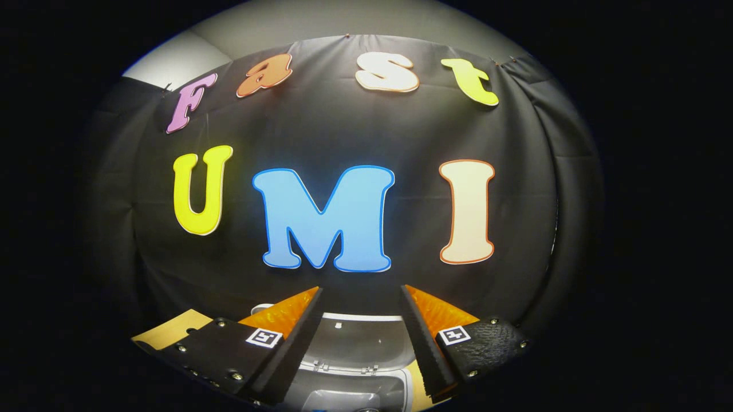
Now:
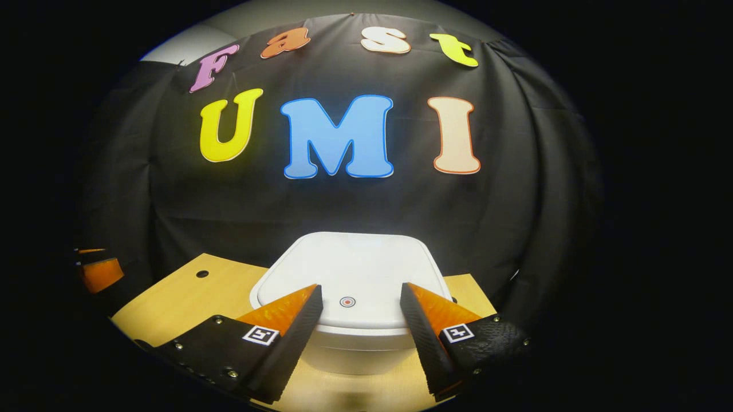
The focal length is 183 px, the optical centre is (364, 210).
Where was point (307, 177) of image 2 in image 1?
[290, 267]
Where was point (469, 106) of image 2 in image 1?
[490, 171]
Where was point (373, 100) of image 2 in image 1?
[369, 174]
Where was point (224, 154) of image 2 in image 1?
[198, 227]
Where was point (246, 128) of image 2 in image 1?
[217, 200]
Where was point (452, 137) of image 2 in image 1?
[466, 218]
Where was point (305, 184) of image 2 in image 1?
[288, 273]
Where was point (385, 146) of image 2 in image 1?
[381, 238]
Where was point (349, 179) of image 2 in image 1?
[339, 272]
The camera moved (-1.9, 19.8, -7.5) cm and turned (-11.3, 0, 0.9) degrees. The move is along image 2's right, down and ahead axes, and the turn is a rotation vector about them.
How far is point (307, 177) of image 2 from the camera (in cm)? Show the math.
Same point in image 1: (290, 267)
Lens distortion: too large to triangulate
Depth by eye: about 52.4 cm
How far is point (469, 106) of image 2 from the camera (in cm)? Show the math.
Same point in image 1: (490, 171)
Lens distortion: too large to triangulate
Depth by eye: about 45.0 cm
